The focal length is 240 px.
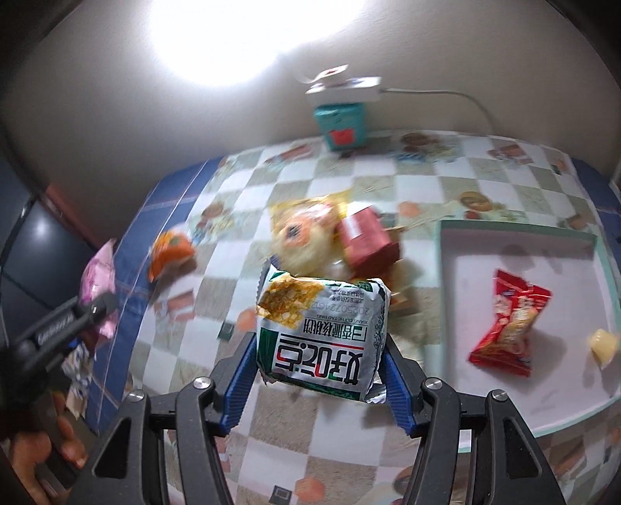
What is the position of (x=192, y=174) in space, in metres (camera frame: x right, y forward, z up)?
(-0.317, 0.524, 0.257)

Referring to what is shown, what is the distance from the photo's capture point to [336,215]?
24.5 cm

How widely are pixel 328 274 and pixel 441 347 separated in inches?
5.13

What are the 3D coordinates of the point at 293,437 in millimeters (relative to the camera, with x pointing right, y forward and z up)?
(-21, 193, -161)

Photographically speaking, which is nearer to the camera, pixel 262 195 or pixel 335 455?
pixel 335 455

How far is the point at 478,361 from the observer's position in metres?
0.176

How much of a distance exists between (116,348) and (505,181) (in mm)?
731

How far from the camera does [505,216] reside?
243mm

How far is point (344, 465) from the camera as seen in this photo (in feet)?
0.550

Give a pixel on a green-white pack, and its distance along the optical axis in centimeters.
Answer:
(322, 334), 10.3 centimeters

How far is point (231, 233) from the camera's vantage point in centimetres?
35.6

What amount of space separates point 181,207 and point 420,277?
48.0 centimetres

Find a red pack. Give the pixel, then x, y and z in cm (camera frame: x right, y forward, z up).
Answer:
(509, 330), at (16.7, 15.1, -4.9)

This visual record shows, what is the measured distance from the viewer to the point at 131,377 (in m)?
0.272

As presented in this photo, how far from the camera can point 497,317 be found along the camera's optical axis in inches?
6.45

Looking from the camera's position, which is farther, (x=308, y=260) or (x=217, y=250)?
(x=217, y=250)

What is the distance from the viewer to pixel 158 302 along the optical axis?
331mm

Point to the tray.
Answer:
[520, 229]

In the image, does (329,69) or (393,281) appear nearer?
(393,281)

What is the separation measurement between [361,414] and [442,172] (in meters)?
0.347
